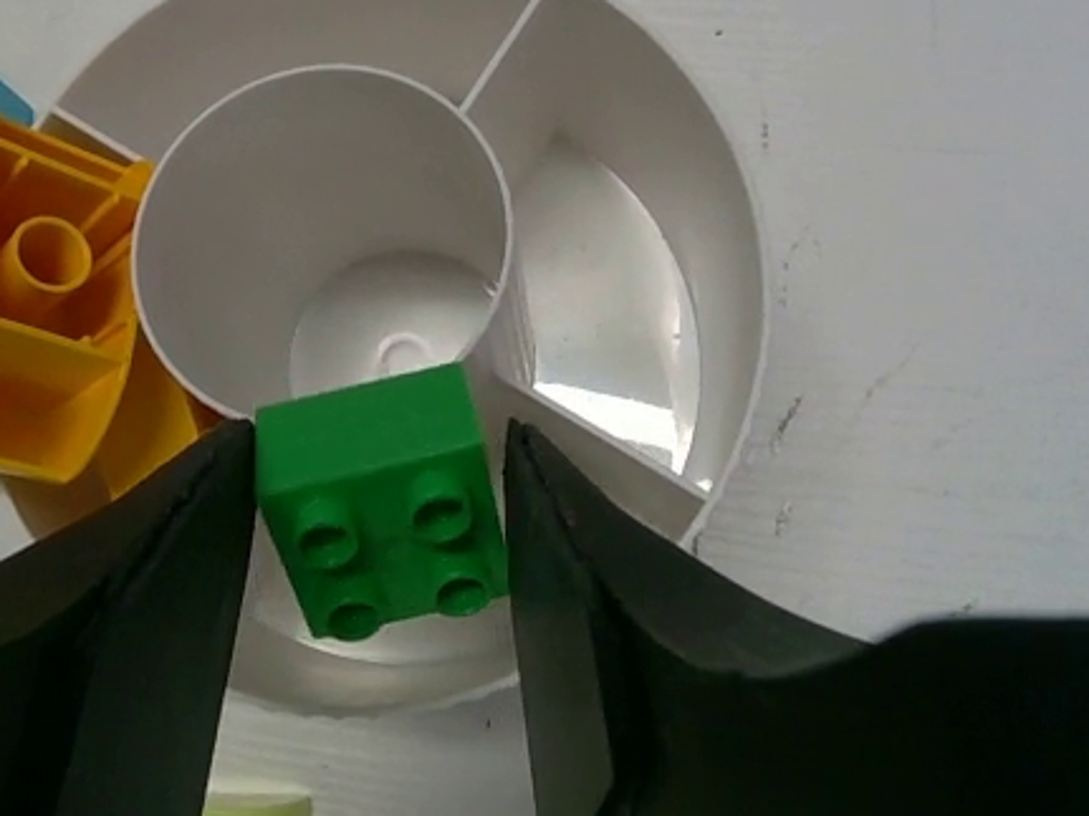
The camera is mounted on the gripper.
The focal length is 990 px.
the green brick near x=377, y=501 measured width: 3.2 centimeters
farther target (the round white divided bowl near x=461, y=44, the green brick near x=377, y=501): The round white divided bowl
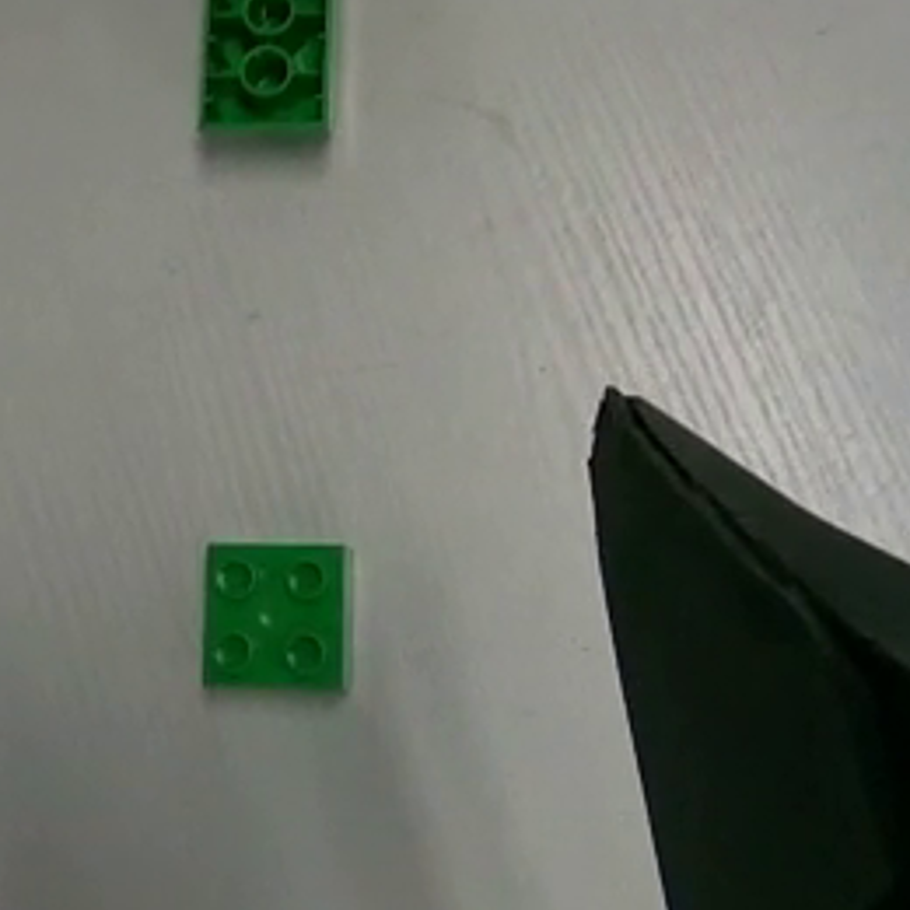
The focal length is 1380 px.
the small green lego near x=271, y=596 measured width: 3.1 centimeters
